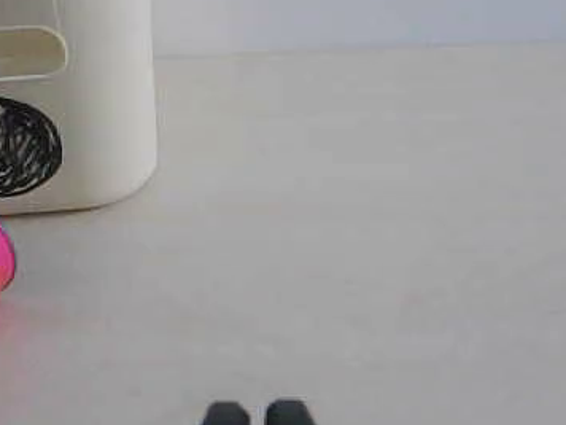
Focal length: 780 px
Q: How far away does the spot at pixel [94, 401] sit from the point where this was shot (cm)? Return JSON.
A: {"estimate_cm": 34.5}
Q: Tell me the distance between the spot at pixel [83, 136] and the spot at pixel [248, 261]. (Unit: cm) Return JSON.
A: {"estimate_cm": 11.6}
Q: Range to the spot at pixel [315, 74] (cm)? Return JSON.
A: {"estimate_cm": 63.1}
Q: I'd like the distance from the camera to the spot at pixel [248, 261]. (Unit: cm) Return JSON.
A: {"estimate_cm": 43.0}
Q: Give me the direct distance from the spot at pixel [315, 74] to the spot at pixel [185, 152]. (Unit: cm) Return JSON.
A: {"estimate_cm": 15.4}
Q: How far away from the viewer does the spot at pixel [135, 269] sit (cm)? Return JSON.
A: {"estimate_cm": 42.5}
